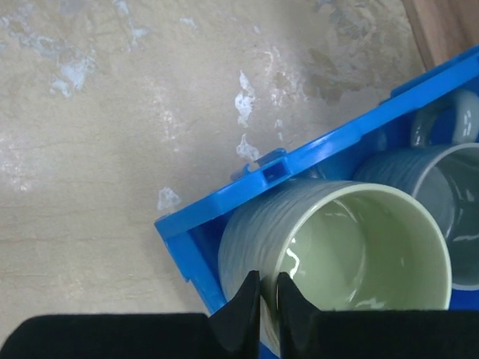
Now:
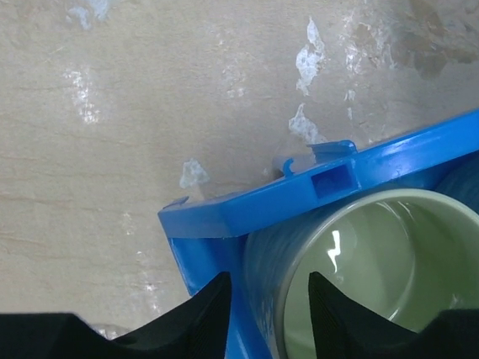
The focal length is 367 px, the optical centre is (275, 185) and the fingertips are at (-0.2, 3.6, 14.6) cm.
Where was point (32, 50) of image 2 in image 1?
[23, 117]
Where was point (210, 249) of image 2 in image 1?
[194, 242]
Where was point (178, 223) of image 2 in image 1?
[172, 224]
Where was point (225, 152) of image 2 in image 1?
[190, 178]
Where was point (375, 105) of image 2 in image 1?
[298, 128]
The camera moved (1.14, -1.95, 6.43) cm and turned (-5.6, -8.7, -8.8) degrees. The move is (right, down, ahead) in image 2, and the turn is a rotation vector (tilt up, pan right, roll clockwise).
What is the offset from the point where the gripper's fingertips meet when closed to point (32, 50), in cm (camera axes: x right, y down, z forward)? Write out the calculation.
In image 1: (23, 117)
Lens distortion: small
Without the rotation = (23, 117) rotated by (5.6, 8.7, 8.8) degrees = (107, 55)
Disparity in x = 107 - 32 = 75 px
Pixels from centre = 107 - 275 = -168 px
Depth = (focal length · move right - pixels from centre · move ahead) / disparity = (367 · 1.14 - (-168) · 6.43) / 75 = (418.38 - (-1080.24)) / 75 = 1498.62 / 75 = 20.0 cm
Right of the camera ≈ -13.5 cm
Down from the camera ≈ -7.5 cm
Offset = (right, down, depth) - fingertips = (-13.5, -7.5, 20.0) - (-0.2, 3.6, 14.6) = (-13.3, -11.1, 5.4) cm
Would closing now pinch that exact spot? no
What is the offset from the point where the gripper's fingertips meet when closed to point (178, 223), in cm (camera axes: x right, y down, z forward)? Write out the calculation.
In image 1: (172, 224)
Lens distortion: small
Without the rotation = (172, 224) rotated by (5.6, 8.7, 8.8) degrees = (228, 176)
Disparity in x = 228 - 178 = 50 px
Pixels from centre = 228 - 275 = -47 px
Depth = (focal length · move right - pixels from centre · move ahead) / disparity = (367 · 1.14 - (-47) · 6.43) / 50 = (418.38 - (-302.21)) / 50 = 720.59 / 50 = 14.4 cm
Right of the camera = (x - centre x) · depth / focal length = (178 - 275) · 14.4 / 367 = -3.8 cm
Down from the camera = (y - centre y) · depth / focal length = (223 - 185) · 14.4 / 367 = 1.5 cm
Offset = (right, down, depth) - fingertips = (-3.8, 1.5, 14.4) - (-0.2, 3.6, 14.6) = (-3.6, -2.1, -0.2) cm
Would closing now pinch that exact spot? maybe
